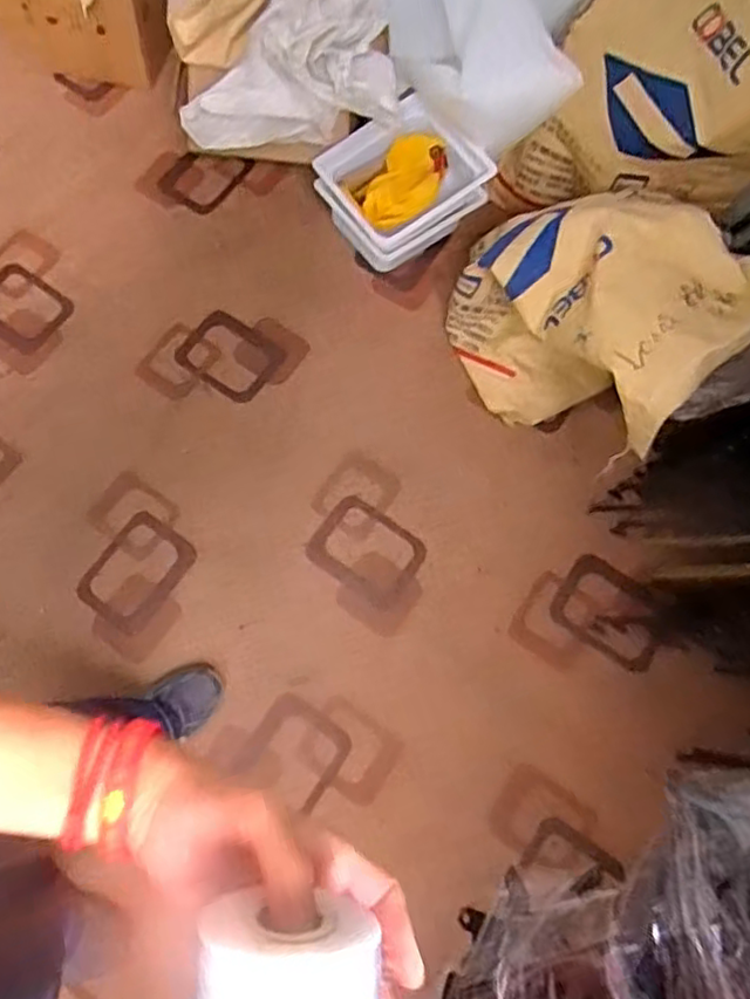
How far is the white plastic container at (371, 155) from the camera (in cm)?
136.9
